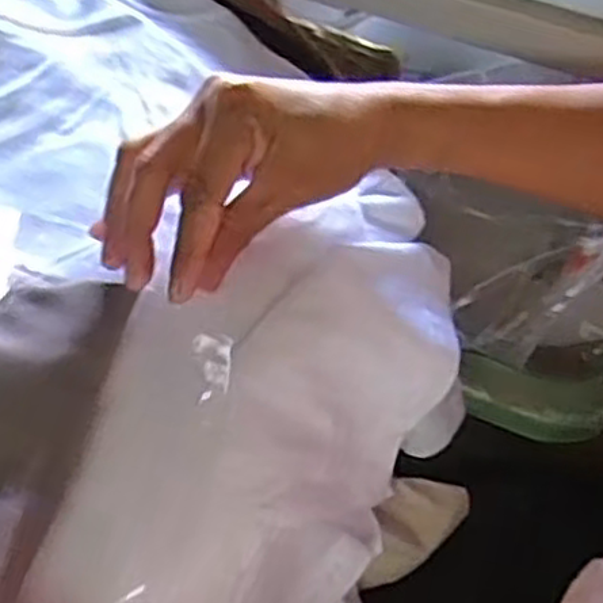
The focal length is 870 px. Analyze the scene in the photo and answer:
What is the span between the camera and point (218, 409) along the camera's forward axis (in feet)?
1.24

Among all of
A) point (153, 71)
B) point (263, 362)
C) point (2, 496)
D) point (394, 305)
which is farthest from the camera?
point (153, 71)

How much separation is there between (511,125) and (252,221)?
127mm

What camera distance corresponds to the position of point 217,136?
0.36 metres

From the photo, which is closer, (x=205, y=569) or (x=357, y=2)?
(x=205, y=569)

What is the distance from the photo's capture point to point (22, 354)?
0.36 metres

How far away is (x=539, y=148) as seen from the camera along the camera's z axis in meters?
0.40

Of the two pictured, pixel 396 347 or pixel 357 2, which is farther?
pixel 357 2

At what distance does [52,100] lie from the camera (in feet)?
1.55

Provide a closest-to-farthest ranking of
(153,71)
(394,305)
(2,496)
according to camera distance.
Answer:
1. (2,496)
2. (394,305)
3. (153,71)

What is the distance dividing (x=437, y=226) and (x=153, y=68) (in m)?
0.31

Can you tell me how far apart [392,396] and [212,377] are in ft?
0.33

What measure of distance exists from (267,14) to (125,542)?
0.34 metres

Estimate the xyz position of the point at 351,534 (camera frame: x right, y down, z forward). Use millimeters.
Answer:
(26, 120, 450)

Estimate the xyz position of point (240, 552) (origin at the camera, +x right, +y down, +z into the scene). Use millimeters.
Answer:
(-25, 104, 369)

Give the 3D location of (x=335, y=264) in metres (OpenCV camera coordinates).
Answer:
(0.016, -0.017, 0.412)

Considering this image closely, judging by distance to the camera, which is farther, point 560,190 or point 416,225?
point 416,225

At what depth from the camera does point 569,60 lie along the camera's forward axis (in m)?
0.48

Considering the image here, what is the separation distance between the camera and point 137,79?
479mm

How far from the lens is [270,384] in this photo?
15.42 inches

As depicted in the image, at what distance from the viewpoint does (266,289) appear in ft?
1.33

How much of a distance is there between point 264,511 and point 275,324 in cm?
8.1

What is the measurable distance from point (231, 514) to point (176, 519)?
2.2 centimetres
